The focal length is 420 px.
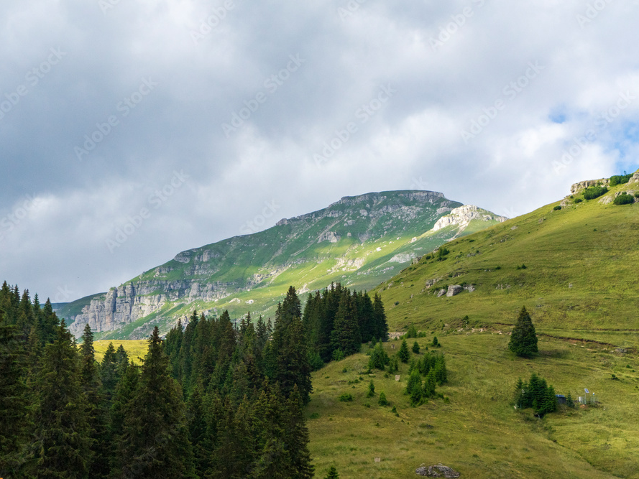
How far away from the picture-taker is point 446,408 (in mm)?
73957

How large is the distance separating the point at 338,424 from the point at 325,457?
1337 cm

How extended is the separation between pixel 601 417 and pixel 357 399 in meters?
40.3

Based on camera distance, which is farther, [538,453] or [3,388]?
[538,453]

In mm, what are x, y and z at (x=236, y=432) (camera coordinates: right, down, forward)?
(-8610, 19890, 42704)

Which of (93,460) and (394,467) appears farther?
(394,467)

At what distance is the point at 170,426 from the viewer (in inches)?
1527

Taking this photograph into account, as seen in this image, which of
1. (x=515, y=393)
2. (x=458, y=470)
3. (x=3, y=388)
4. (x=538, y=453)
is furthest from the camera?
(x=515, y=393)

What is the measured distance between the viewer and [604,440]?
62629mm

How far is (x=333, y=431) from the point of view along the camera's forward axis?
63348 millimetres

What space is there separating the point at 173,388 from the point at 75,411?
27.6ft

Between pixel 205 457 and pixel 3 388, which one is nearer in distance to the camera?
pixel 3 388

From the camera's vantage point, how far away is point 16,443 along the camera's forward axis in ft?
88.1

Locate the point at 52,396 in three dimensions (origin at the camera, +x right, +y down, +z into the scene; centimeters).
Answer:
(-2241, 1317, 3433)

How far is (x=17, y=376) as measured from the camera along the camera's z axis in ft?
90.5

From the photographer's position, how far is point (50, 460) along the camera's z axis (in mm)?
33370

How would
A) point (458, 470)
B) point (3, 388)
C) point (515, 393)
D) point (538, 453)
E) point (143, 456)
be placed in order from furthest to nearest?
point (515, 393) → point (538, 453) → point (458, 470) → point (143, 456) → point (3, 388)

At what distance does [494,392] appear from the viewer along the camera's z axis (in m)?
80.9

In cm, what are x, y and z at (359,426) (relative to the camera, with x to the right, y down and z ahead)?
(615, 2906, 6500)

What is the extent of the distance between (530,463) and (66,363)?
53.5m

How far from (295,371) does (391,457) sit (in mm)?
31087

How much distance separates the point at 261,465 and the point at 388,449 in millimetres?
22794

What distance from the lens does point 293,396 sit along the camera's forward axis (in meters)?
43.5
